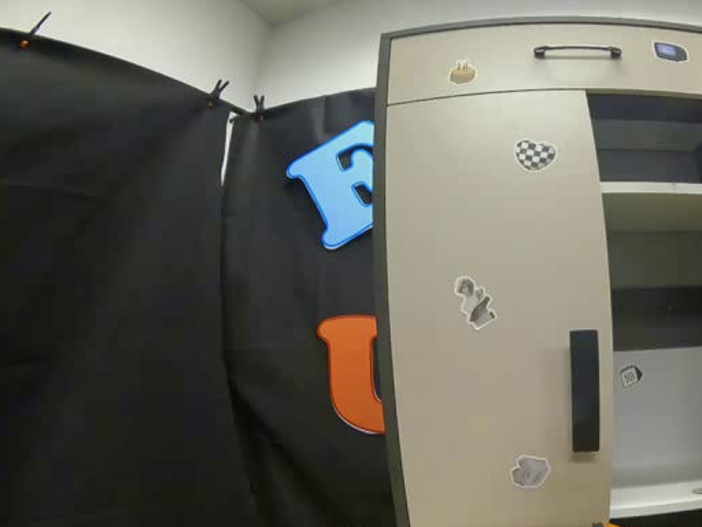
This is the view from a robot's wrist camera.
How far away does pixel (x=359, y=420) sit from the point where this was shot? Measured from the camera, pixel (x=359, y=420) is 37.5 inches away.
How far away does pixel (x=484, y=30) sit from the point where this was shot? Measured from the camera, pixel (x=484, y=30) is 20.6 inches away.
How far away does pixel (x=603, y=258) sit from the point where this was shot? Measured from the camera, pixel (x=603, y=258) is 16.4 inches away.
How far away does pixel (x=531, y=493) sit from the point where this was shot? Measured from the camera, pixel (x=531, y=493) is 15.8 inches away.
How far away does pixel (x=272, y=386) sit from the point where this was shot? Measured from the camera, pixel (x=272, y=386) is 40.4 inches away.
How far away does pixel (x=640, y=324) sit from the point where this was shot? Measured from the camera, pixel (x=640, y=324) is 23.9 inches away.
